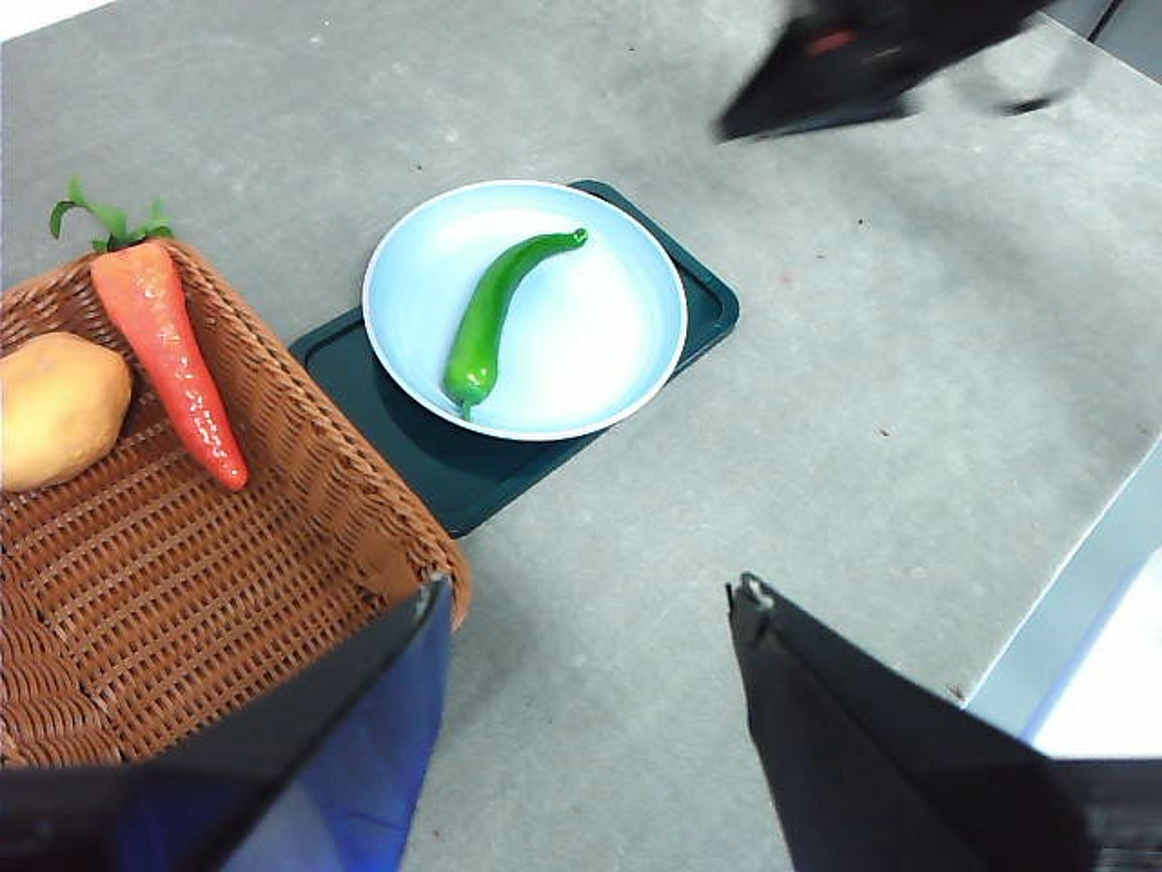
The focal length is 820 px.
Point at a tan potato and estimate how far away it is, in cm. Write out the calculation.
Location: (57, 411)
Edges: (66, 333), (66, 480)
Apparent span = 480 - 333 = 147 px
True span ≈ 7.5 cm
Depth = focal length · true span / apparent span = 820 · 7.5 / 147 = 41.8 cm
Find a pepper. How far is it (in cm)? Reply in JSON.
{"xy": [500, 313], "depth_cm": 51.4}
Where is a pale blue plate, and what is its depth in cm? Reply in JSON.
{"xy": [600, 346], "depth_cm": 53.8}
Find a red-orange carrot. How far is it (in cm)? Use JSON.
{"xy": [173, 356], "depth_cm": 43.2}
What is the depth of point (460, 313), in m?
0.537
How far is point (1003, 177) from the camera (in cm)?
67.4
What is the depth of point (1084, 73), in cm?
76.2
